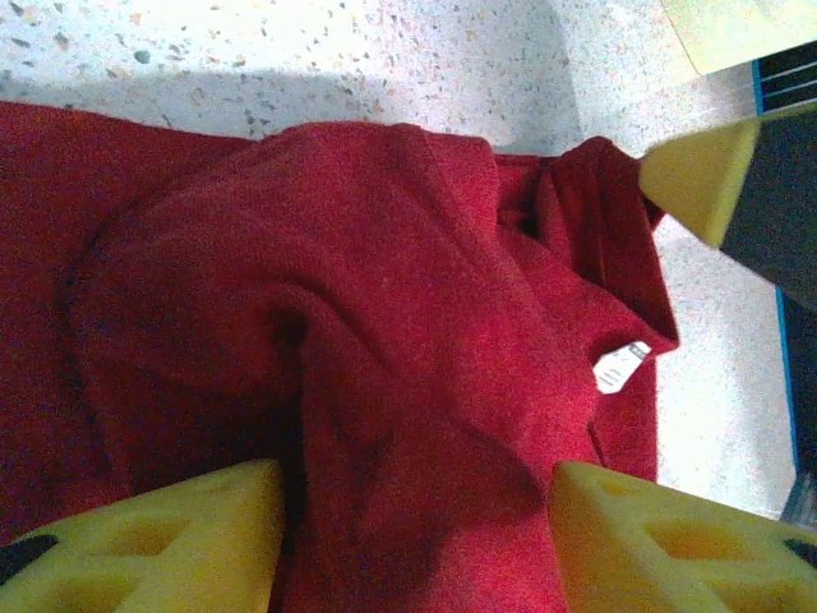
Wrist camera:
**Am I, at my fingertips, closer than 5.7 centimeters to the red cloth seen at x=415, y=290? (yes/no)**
Yes.

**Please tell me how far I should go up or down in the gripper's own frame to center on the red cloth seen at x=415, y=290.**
Up 3.2 centimeters.

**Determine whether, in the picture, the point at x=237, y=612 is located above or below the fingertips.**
Below.

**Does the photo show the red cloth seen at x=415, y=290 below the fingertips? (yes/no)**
No.

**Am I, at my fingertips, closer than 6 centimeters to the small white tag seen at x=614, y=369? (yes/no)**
No.

